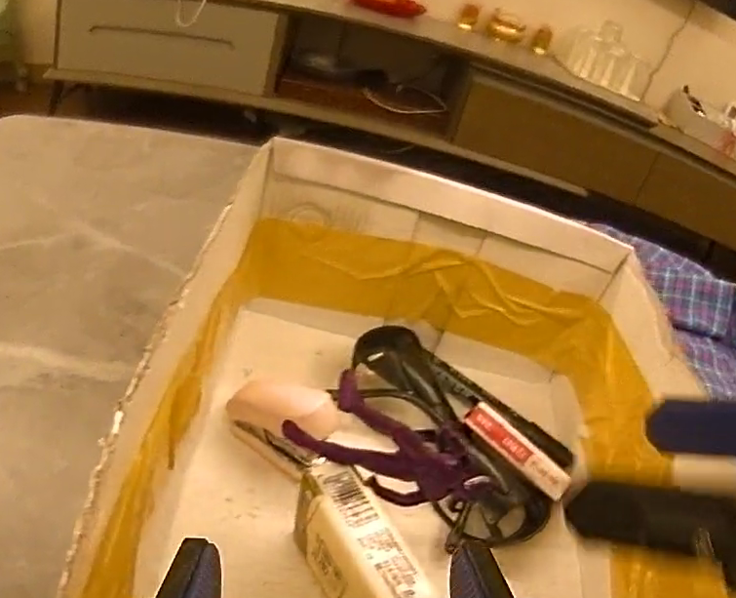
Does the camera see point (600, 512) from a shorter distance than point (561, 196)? Yep
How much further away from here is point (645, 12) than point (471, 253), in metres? 1.3 meters
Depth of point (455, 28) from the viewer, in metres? 1.6 meters
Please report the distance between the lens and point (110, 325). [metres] 0.3 meters
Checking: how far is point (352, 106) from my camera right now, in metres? 1.6 meters
